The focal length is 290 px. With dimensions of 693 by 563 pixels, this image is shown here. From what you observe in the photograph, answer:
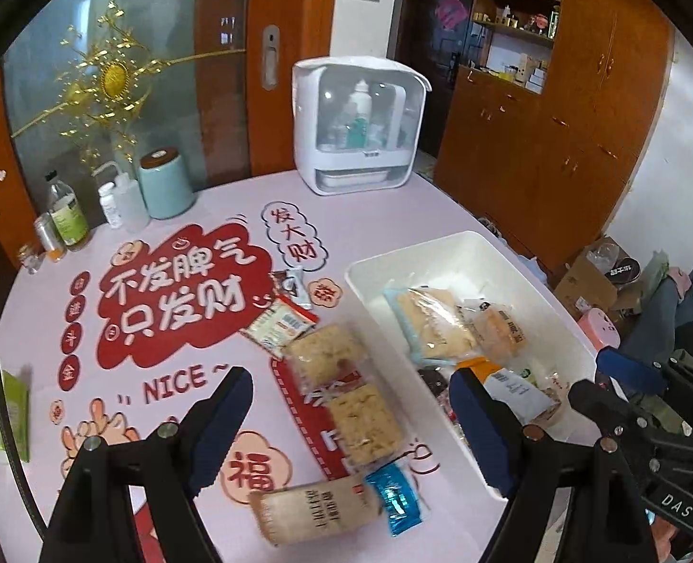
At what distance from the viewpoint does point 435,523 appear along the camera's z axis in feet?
0.737

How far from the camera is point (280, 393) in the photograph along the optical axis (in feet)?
1.062

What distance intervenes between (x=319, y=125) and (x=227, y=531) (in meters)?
0.639

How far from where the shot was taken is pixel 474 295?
45.9cm

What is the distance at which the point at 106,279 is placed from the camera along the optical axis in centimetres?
41.1

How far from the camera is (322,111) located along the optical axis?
0.491m

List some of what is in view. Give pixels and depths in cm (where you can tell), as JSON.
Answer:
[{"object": "white-and-red packet", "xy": [280, 326], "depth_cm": 36.8}, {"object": "pale cracker pack", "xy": [435, 324], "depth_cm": 36.9}, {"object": "table mat", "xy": [177, 295], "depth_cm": 40.7}, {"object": "green packet", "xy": [11, 409]}, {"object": "white cabinet", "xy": [358, 123], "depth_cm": 55.2}, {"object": "small dark wrapper", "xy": [292, 281], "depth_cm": 42.5}]

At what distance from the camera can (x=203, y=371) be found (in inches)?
12.91

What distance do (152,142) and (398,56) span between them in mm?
3070

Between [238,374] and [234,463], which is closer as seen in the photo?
[238,374]

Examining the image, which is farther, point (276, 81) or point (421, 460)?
point (276, 81)

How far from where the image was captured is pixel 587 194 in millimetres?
1204

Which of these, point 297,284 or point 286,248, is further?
point 286,248

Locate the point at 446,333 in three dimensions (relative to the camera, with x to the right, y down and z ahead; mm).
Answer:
(131, 67, 362)

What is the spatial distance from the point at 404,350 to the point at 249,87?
0.630m

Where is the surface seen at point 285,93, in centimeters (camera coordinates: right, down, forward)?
(-14.1, -44.0, 57.3)

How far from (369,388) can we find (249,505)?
0.189 meters

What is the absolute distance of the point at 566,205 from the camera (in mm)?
1353
